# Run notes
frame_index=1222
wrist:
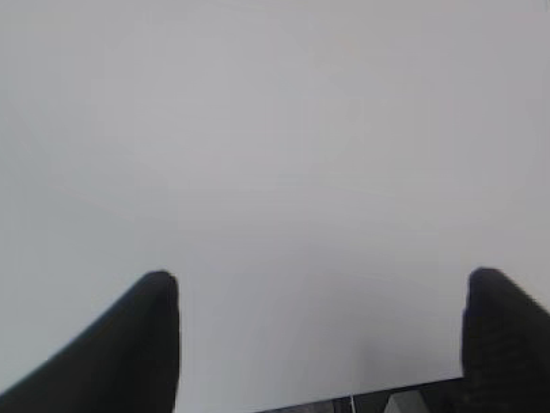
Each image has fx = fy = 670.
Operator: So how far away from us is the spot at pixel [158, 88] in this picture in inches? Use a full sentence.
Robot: Looking through the camera, the spot at pixel [158, 88] is about 15.1 inches away.
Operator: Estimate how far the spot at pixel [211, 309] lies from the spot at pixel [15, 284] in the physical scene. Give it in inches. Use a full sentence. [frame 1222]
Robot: The straight-line distance between the spot at pixel [15, 284] and the spot at pixel [211, 309] is 4.4 inches.
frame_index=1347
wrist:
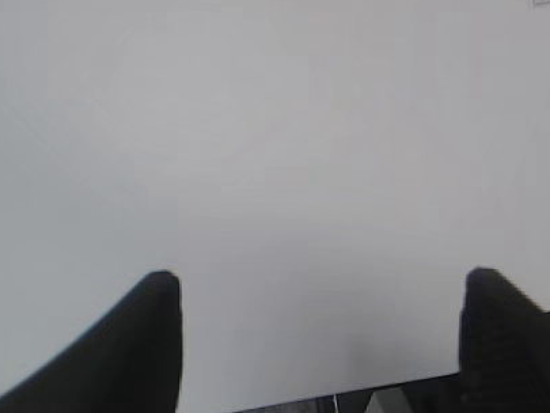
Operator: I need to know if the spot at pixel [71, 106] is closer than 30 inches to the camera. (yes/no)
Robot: Yes.
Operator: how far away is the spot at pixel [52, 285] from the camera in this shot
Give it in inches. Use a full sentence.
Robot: From the look of it, the spot at pixel [52, 285] is 15.2 inches from the camera.
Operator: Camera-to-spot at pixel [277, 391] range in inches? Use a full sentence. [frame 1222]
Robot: The depth at the spot at pixel [277, 391] is 15.2 inches.
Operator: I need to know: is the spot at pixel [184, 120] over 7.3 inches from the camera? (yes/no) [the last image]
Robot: Yes.
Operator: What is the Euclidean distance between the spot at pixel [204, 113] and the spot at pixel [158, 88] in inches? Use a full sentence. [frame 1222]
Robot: Between the spot at pixel [204, 113] and the spot at pixel [158, 88], the distance is 1.2 inches.
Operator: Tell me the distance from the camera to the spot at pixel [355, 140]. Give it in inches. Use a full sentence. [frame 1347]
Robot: Relative to the camera, the spot at pixel [355, 140] sits at a depth of 14.9 inches.
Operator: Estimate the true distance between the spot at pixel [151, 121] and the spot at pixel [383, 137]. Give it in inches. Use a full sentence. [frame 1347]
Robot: The Euclidean distance from the spot at pixel [151, 121] to the spot at pixel [383, 137] measures 5.2 inches.
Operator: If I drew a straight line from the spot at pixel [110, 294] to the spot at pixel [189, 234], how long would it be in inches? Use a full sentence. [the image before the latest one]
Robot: The estimated distance from the spot at pixel [189, 234] to the spot at pixel [110, 294] is 2.2 inches.
